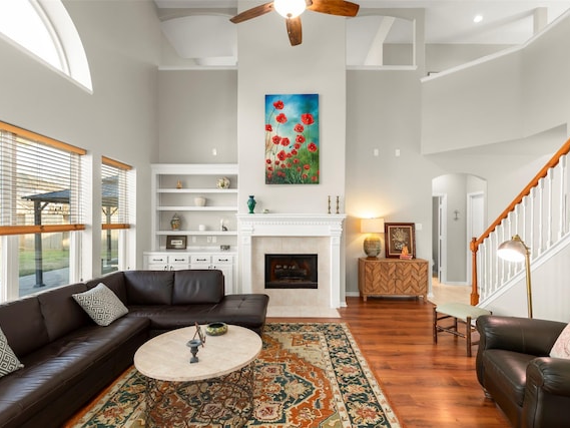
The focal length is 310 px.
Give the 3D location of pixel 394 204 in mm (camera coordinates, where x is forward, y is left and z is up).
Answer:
(5718, -2004, 165)

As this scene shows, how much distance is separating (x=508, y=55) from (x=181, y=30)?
5799 mm

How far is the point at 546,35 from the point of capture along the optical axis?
4.27 meters

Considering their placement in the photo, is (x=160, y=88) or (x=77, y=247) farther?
(x=160, y=88)

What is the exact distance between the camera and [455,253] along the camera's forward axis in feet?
22.1

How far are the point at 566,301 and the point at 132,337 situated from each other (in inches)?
157

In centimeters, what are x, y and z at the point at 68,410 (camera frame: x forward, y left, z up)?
(214, 147, -133)

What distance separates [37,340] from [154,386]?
98 centimetres

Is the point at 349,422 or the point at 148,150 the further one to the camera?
the point at 148,150

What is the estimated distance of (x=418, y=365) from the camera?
9.78ft

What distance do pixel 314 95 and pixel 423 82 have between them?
7.01 feet

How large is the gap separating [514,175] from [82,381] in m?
7.09

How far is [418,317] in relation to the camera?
445cm

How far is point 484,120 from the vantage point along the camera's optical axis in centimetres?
502

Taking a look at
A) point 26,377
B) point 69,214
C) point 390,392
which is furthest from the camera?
point 69,214

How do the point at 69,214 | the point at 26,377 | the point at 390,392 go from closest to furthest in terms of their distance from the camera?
the point at 26,377 → the point at 390,392 → the point at 69,214

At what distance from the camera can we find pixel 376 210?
18.7 feet

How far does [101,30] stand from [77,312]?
333cm

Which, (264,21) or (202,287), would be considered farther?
(264,21)

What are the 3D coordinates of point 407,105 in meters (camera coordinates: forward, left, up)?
(5.64, -2.21, 1.96)

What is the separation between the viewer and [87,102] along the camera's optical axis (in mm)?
3601

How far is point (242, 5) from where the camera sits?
200 inches

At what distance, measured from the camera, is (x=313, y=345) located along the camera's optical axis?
135 inches
